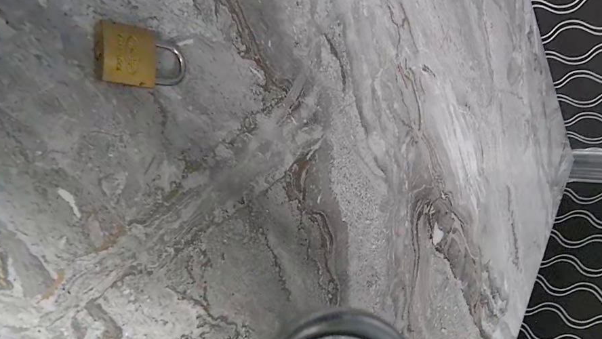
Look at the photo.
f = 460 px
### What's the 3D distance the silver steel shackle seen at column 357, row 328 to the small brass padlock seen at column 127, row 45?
About 18.5 centimetres.

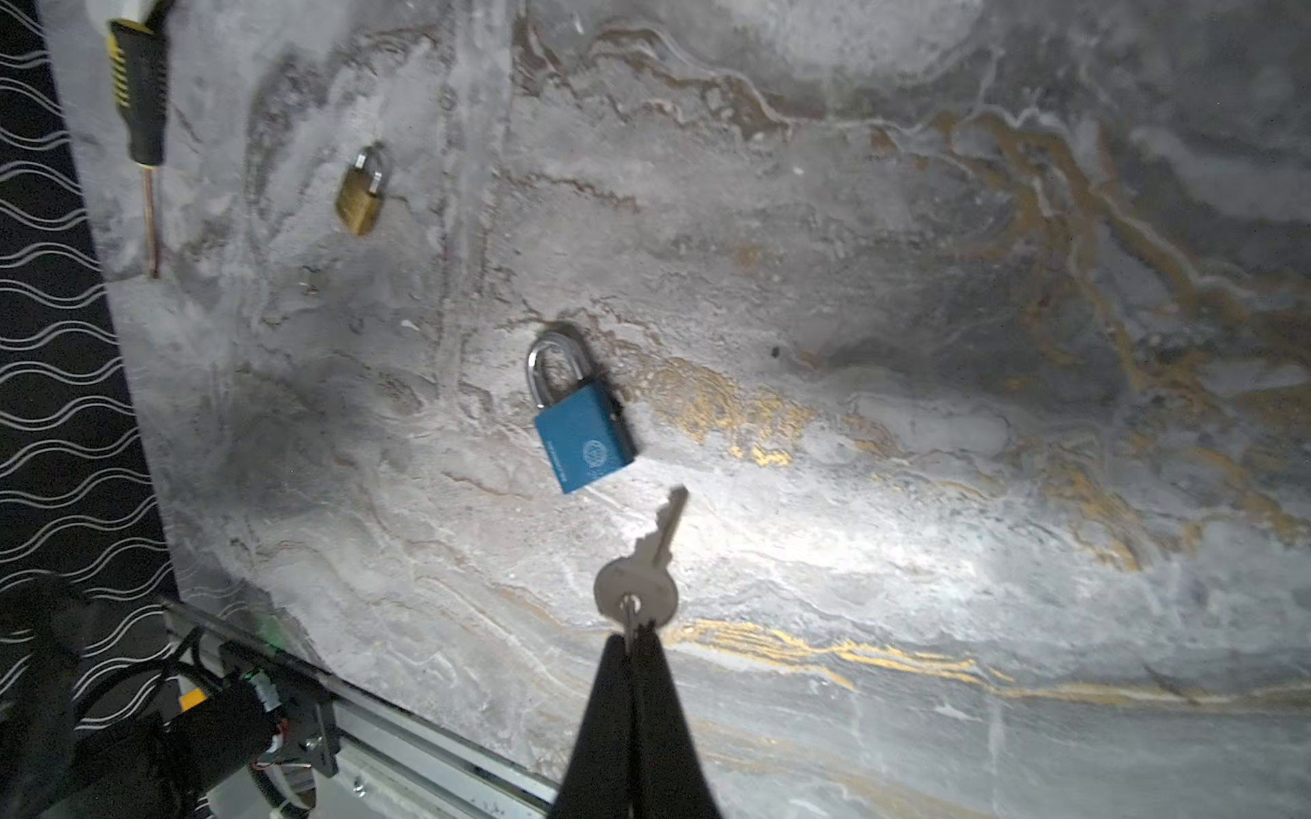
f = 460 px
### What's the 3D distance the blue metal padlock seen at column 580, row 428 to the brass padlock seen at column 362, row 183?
About 17.7 centimetres.

